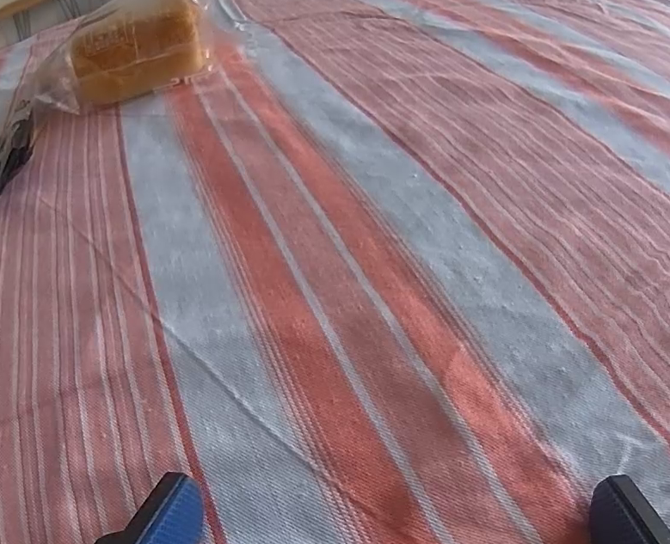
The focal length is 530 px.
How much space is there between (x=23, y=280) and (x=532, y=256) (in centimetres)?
17.7

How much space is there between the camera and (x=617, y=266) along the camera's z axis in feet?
0.484

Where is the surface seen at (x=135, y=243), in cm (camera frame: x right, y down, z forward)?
(-7.0, -1.1, 17.8)

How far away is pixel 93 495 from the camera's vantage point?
4.36 inches

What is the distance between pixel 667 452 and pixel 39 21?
2728 mm

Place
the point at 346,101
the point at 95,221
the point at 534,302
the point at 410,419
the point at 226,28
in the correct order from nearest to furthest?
the point at 410,419, the point at 534,302, the point at 95,221, the point at 346,101, the point at 226,28

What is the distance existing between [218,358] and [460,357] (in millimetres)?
63

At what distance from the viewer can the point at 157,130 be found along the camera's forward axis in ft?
0.780

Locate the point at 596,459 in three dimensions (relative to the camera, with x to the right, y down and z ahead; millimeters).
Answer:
(59, 42, 104)

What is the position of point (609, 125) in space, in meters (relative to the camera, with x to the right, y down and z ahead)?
(0.121, -0.070, 0.210)

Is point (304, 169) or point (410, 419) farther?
point (304, 169)

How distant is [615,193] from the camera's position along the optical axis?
0.569ft

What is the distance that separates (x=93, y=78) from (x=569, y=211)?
0.235 metres

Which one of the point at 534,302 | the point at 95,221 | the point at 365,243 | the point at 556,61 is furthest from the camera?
the point at 556,61

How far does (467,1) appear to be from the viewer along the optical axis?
34.8 cm

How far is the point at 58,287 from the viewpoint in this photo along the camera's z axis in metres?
0.169

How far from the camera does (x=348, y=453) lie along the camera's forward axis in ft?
0.373

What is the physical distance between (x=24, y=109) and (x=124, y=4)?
0.264 feet

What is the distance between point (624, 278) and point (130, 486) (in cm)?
14.9

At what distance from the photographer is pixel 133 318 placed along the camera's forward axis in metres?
0.151

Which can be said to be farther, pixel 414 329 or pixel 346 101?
pixel 346 101

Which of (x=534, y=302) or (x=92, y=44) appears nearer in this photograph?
(x=534, y=302)

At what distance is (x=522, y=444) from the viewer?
0.361 feet
